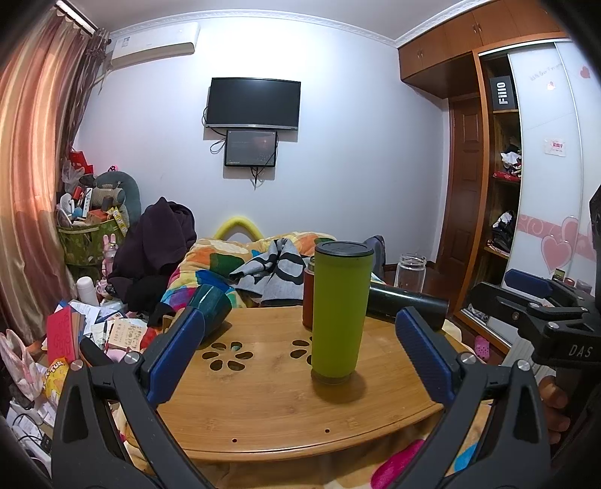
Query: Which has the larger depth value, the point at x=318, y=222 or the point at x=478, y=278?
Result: point at x=318, y=222
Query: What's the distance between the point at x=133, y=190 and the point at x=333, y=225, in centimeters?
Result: 176
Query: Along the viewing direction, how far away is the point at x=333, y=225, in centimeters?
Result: 206
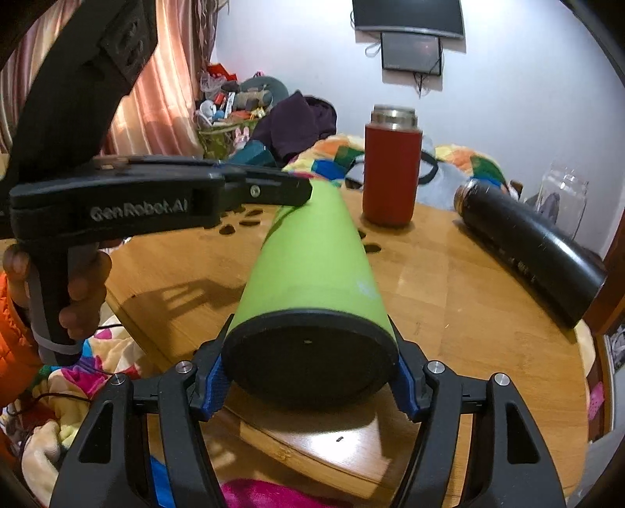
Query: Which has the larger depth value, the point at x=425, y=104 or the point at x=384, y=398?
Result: point at x=425, y=104
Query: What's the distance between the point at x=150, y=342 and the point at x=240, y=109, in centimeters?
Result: 198
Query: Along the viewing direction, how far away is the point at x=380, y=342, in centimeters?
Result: 7
